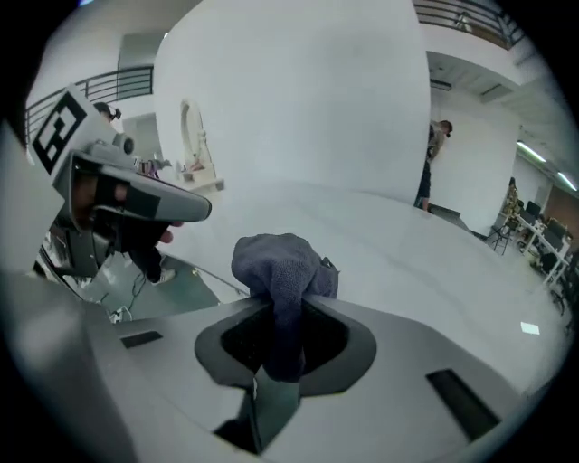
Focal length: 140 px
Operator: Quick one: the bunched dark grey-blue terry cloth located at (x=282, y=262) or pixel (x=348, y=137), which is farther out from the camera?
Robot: Pixel (x=348, y=137)
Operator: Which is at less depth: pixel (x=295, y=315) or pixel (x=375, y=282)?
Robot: Pixel (x=295, y=315)
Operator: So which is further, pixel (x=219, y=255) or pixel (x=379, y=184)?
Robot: Pixel (x=379, y=184)
